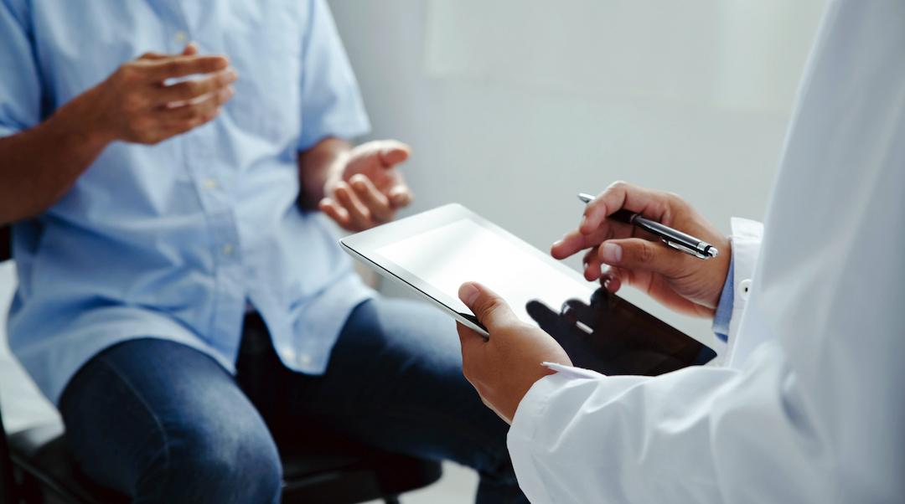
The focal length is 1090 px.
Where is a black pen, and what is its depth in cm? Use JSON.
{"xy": [664, 233], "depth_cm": 93.0}
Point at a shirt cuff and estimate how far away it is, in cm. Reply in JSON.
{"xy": [725, 305], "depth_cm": 96.6}
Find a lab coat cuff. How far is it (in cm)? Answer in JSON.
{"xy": [743, 270], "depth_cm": 94.7}
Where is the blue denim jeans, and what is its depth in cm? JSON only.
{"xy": [274, 407], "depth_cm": 112.1}
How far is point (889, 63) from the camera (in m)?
0.62
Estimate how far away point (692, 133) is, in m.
1.38
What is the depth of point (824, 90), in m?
0.65
